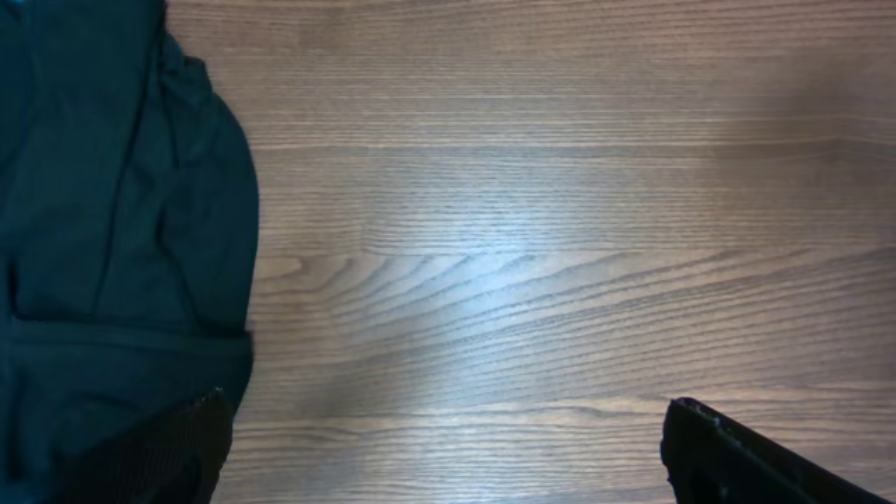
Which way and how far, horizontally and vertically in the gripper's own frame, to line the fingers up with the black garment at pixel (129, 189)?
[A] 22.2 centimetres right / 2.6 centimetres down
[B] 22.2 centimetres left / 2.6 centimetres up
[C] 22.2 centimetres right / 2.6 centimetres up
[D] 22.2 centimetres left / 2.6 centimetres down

D

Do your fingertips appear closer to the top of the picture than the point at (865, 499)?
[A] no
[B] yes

B

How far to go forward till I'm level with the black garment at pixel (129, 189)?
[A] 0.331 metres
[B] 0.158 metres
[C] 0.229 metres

C

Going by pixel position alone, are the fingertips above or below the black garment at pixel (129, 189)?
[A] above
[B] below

B

